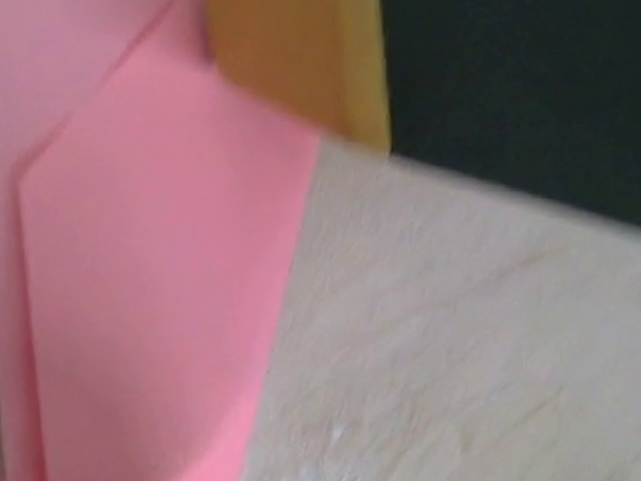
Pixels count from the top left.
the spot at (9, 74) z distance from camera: 9 centimeters
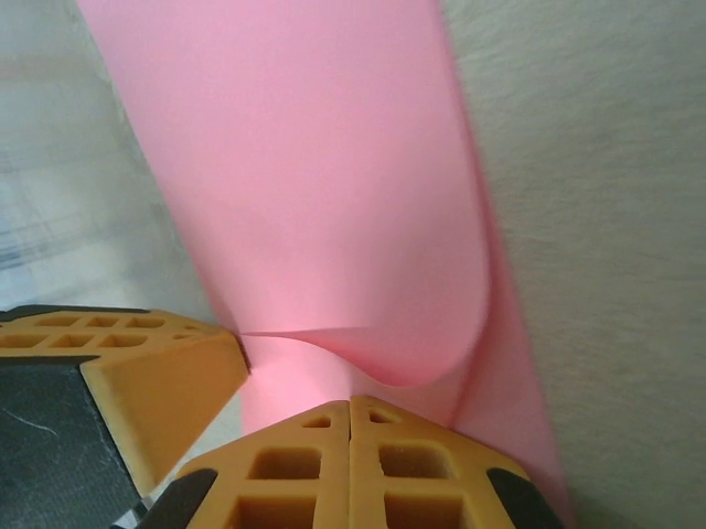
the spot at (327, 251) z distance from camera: 8 centimeters
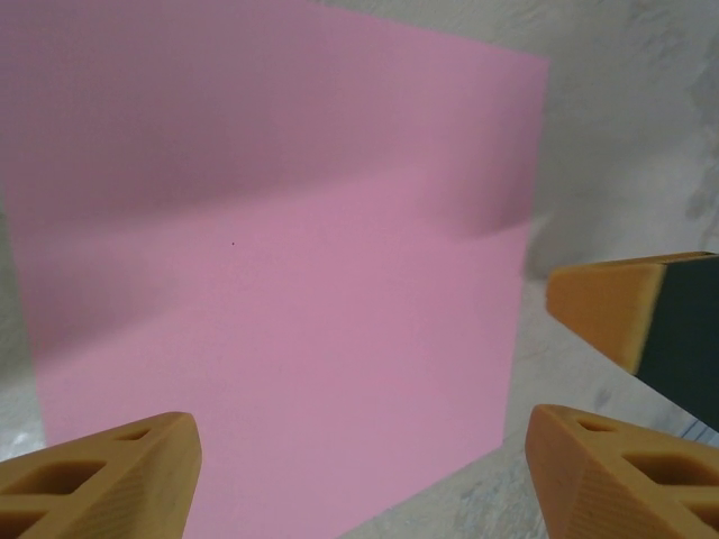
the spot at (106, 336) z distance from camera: 11 centimeters
